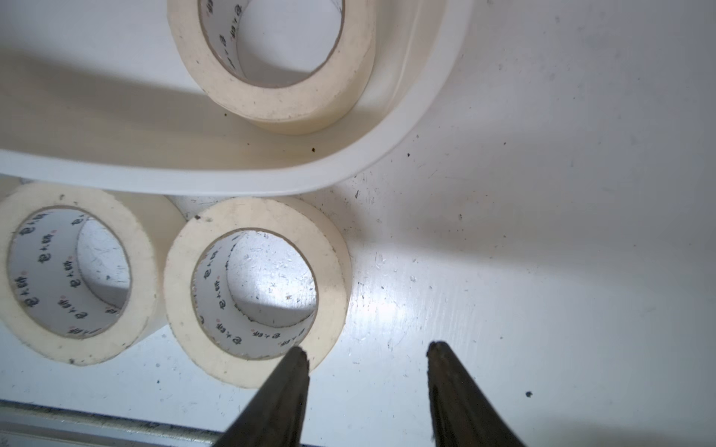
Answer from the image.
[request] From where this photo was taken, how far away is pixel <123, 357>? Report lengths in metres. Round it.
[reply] 0.20 m, roughly.
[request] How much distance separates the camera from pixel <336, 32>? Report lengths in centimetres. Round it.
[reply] Somewhere near 17 cm.
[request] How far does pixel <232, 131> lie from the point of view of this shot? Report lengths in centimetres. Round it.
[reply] Somewhere near 18 cm.
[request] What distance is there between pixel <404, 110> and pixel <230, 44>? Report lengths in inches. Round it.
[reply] My estimate is 6 in.
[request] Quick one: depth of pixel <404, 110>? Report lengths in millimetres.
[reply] It's 94 mm away.
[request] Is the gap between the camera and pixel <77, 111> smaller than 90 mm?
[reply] No.
